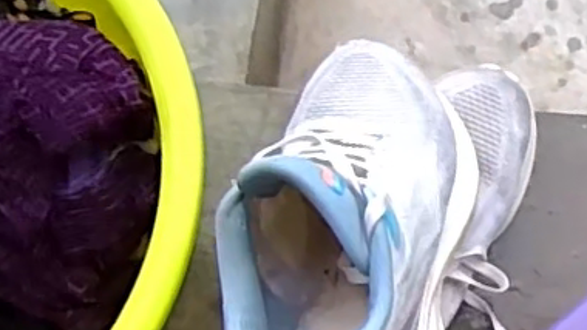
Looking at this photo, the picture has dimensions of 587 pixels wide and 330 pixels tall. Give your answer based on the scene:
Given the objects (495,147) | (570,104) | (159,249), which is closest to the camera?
(159,249)

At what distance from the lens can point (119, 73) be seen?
0.49 m

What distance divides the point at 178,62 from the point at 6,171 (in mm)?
107

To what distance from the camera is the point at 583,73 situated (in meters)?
0.93

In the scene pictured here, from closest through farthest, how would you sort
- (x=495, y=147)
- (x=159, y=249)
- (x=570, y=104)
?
(x=159, y=249) < (x=495, y=147) < (x=570, y=104)

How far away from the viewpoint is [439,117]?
1.606 feet

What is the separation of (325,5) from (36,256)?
57.7 centimetres

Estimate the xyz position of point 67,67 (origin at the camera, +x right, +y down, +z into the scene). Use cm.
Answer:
(-11.8, -5.2, 48.7)

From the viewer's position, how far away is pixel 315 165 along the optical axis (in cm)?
38.8

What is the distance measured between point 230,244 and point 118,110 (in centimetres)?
11.7

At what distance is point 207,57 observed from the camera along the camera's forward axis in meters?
0.84

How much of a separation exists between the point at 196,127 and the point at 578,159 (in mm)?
253

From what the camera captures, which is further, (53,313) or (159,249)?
(53,313)

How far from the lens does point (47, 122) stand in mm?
463

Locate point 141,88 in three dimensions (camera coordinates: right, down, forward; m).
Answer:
(-0.081, -0.041, 0.489)

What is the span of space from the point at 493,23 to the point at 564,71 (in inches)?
3.84

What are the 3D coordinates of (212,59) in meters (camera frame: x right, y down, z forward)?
(-0.073, -0.098, 0.835)

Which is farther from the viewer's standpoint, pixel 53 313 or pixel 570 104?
pixel 570 104

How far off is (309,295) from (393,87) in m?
0.13

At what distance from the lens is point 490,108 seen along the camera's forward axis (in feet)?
1.73

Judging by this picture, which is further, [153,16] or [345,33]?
[345,33]

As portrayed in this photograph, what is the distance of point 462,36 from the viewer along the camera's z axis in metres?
0.97

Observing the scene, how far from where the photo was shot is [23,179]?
48.9cm
